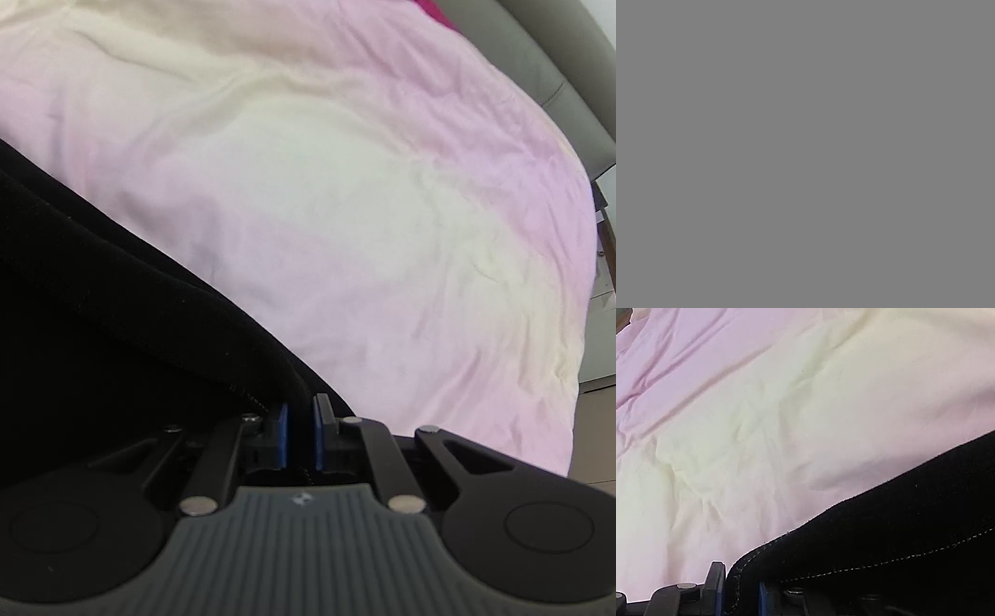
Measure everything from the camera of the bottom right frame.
Input: What's the range from the camera to pixel (904, 359)? In cm, please.
Output: 27.8
Input: How long would a straight line from pixel (745, 522) to pixel (680, 509) be? In cm, please.
Output: 8.5
Input: How far does pixel (707, 466) lie from the point of view of this shot? In cm, please.
Output: 33.2
Input: Which lies at a shorter distance from the camera: pixel (680, 509) or pixel (787, 506)?
Output: pixel (787, 506)
Input: Is it more than 50 cm from the camera to pixel (745, 522)?
Output: nope
